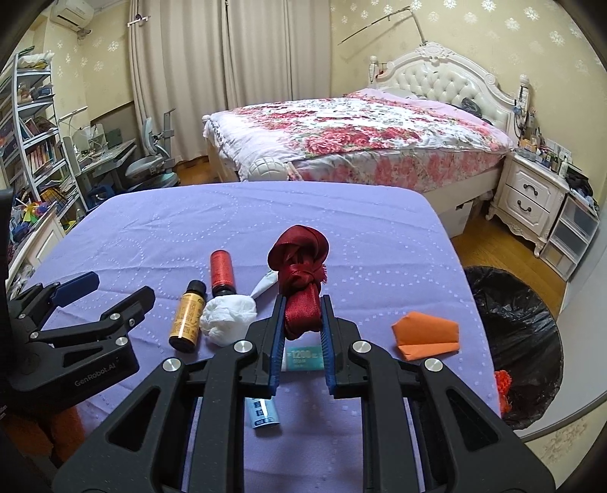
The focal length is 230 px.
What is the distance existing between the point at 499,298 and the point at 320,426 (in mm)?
374

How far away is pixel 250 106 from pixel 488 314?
1.833 metres

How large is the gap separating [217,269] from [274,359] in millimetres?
162

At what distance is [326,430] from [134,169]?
2343 millimetres

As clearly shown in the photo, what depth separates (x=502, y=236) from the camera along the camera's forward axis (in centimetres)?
119.3

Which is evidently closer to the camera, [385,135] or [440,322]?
[440,322]

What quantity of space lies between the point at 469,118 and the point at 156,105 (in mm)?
2910

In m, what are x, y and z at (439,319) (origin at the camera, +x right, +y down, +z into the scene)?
(0.106, 0.058, 0.154)

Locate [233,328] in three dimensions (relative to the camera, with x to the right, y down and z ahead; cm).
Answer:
(-5.0, 5.9, 15.3)

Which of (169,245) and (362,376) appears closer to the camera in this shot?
(362,376)

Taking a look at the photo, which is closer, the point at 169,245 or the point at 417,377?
the point at 417,377

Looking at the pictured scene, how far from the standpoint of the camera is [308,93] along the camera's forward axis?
101.08 inches

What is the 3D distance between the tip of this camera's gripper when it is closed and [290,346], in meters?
0.061

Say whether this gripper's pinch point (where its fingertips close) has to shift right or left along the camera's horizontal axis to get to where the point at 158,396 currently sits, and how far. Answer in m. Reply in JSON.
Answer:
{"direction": "left", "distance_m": 0.042}

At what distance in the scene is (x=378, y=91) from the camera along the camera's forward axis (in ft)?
6.094

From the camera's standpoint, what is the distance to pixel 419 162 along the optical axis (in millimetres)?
718

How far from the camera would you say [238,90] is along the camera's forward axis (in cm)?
216.6

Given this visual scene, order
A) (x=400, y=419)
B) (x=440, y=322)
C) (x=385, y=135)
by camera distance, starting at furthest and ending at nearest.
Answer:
(x=385, y=135)
(x=440, y=322)
(x=400, y=419)

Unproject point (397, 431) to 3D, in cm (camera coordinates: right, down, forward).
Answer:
(2.2, 4.5, 3.9)

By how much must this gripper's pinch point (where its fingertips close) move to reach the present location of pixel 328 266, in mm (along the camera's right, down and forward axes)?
(24, -15, 109)

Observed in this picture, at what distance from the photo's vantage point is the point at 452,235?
3.927 ft

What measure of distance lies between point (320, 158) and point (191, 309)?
0.494 m

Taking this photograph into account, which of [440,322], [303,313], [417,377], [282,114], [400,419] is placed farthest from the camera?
[282,114]

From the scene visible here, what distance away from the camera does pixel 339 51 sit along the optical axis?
7.628ft

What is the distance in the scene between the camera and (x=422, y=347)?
149 millimetres

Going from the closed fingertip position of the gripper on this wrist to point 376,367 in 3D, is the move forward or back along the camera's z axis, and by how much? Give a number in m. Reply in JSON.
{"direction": "back", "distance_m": 0.065}

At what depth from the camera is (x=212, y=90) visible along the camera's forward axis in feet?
6.763
